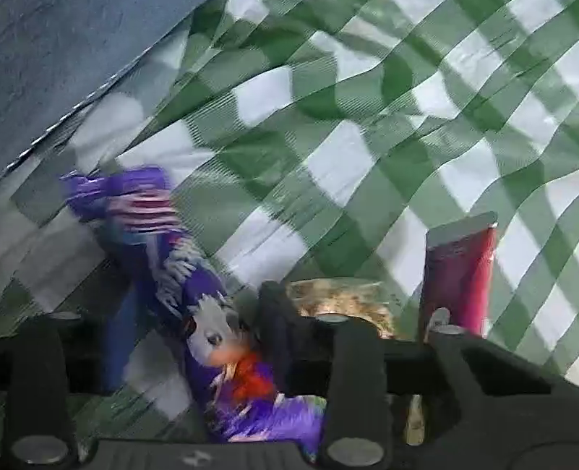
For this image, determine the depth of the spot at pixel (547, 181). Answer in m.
0.30 m
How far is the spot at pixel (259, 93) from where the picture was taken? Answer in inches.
9 in
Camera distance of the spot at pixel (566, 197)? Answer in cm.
31 cm
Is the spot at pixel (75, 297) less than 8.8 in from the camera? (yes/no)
Yes
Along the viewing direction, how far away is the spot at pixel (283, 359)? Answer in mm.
102 mm
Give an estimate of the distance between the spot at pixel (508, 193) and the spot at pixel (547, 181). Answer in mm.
32 mm
